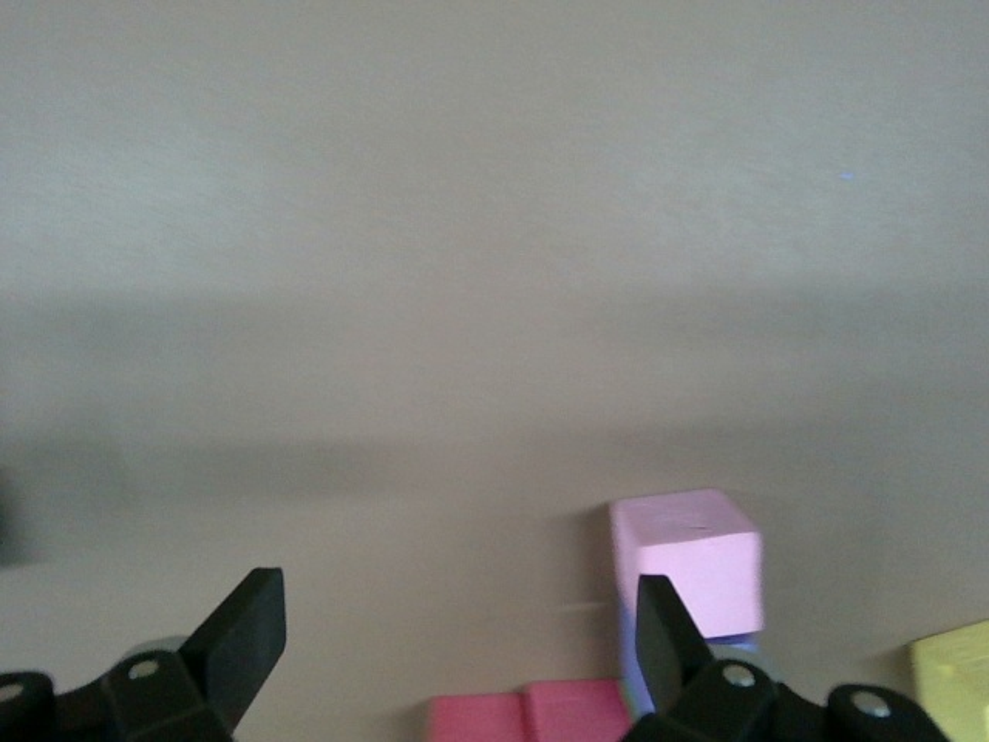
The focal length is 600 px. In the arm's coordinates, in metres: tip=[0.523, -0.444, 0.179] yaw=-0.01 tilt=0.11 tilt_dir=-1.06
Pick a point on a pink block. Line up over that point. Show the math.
Pink block: at (567, 710)
Going straight down, the gripper lands at: (464, 427)
Offset right in the image ≈ 0.058 m
Offset up in the image ≈ -0.176 m
Image right, in the arm's axes = (cos(yaw), sin(yaw)) = (cos(-0.01), sin(-0.01)) = (1.000, -0.010)
Image up, in the arm's axes = (-sin(yaw), cos(yaw)) = (0.010, 1.000)
Move = offset right × image right + offset up × image up = 0.058 × (1.000, -0.010) + (-0.176) × (0.010, 1.000) = (0.056, -0.177) m
Target = tip + move = (0.523, -0.444) + (0.056, -0.177) = (0.579, -0.621) m
Distance to move = √(0.056² + (-0.177)²) = 0.186 m
Already lined up (within 0.02 m)? 0.186 ≥ 0.02, so no
